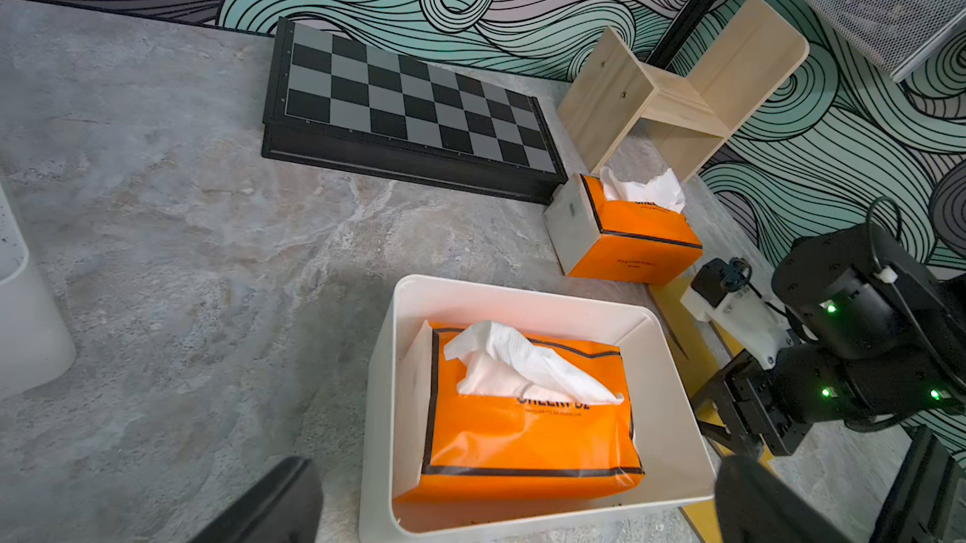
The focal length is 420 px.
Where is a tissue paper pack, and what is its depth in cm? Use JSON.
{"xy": [617, 240], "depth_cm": 42.3}
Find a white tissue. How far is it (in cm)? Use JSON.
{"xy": [662, 191], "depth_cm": 46.6}
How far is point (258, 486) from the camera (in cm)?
8.3
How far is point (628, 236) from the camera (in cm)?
42.5
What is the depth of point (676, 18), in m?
0.809
